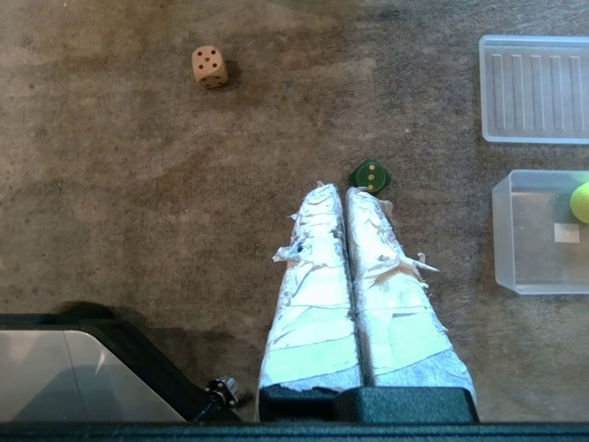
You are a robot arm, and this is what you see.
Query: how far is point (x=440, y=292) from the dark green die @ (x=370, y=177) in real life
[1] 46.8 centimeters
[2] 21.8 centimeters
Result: [2] 21.8 centimeters
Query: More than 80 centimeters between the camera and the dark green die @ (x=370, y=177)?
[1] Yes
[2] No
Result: [2] No
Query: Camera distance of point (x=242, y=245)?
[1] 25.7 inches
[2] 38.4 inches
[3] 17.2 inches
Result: [1] 25.7 inches
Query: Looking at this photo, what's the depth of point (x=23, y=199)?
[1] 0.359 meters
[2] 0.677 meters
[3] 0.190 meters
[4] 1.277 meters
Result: [2] 0.677 meters
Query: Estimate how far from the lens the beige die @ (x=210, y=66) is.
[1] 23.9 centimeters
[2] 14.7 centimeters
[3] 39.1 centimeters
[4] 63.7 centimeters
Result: [4] 63.7 centimeters
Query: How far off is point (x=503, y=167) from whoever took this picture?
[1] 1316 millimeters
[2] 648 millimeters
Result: [2] 648 millimeters
